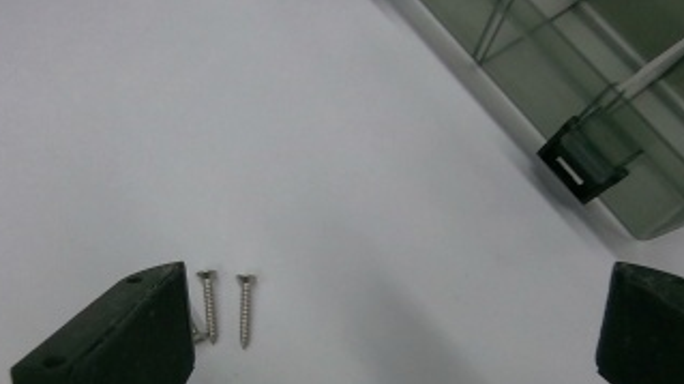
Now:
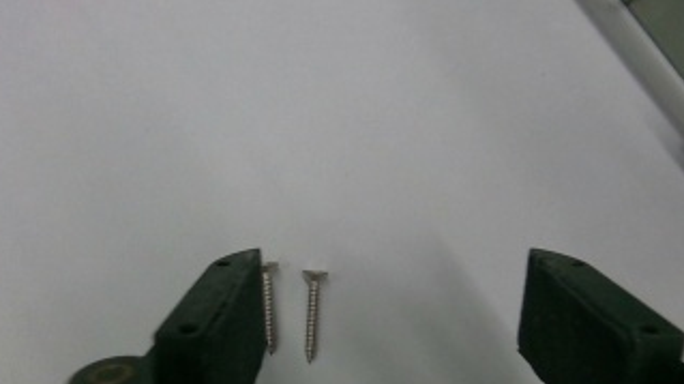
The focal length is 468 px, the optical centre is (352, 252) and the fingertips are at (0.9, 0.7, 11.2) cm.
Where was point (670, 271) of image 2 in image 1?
[527, 262]
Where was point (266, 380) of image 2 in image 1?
[206, 366]
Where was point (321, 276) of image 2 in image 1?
[251, 279]
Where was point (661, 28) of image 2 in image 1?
[507, 81]
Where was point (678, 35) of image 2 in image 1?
[515, 85]
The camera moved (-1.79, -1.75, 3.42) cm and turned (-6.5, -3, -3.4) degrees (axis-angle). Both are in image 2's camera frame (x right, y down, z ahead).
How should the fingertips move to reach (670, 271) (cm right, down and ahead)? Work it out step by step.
In image 1: (527, 262)
Lens distortion: small
Without the rotation = (527, 262) rotated by (6.5, 3, 3.4) degrees = (557, 220)
Shift in x = 557 − 670 = -113 px
Pixels from centre = 557 − 352 = 205 px
Depth = (focal length × move right − pixels from centre × move ahead) ÷ shift = (468 × (-1.79) − 205 × 3.42) ÷ (-113) = (-837.72 − 701.1) ÷ (-113) = -1538.82 ÷ (-113) = 13.6 cm
Right of the camera = (x − centre x) × depth ÷ focal length = (670 − 352) × 13.6 ÷ 468 = 9.2 cm
Down from the camera = (y − centre y) × depth ÷ focal length = (271 − 252) × 13.6 ÷ 468 = 0.6 cm
From the fingertips = (right, down, depth) − fingertips = (9.2, 0.6, 13.6) − (0.9, 0.7, 11.2) = (8.3, -0.1, 2.4) cm
Between the fingers? no
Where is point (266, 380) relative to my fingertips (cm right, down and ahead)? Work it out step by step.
In image 1: (206, 366)
Lens distortion: small
Without the rotation = (206, 366) rotated by (6.5, 3, 3.4) degrees = (230, 302)
Shift in y = 302 − 380 = -78 px
Pixels from centre = 302 − 252 = 50 px
Depth = (focal length × move down − pixels from centre × move ahead) ÷ shift = (468 × (-1.75) − 50 × 3.42) ÷ (-78) = (-819 − 171) ÷ (-78) = -990 ÷ (-78) = 12.7 cm
Right of the camera = (x − centre x) × depth ÷ focal length = (266 − 352) × 12.7 ÷ 468 = -2.3 cm
Down from the camera = (y − centre y) × depth ÷ focal length = (380 − 252) × 12.7 ÷ 468 = 3.5 cm
From the fingertips = (right, down, depth) − fingertips = (-2.3, 3.5, 12.7) − (0.9, 0.7, 11.2) = (-3.2, 2.8, 1.5) cm
Between the fingers? no
